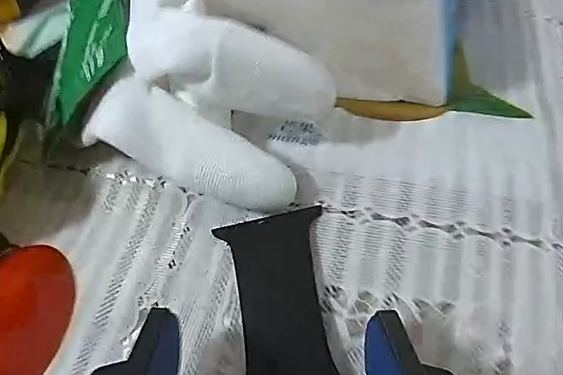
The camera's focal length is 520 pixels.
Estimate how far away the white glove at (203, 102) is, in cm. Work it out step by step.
True size ≈ 4.9 cm
Endpoints: (171, 180), (237, 23)
Apparent size = sqrt((237 - 171)^2 + (180 - 23)^2) = 170 px
Depth = focal length * true size / apparent size = 520 * 4.9 / 170 = 15.0 cm
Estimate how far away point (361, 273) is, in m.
0.138
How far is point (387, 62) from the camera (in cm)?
16.5
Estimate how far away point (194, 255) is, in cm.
15.1
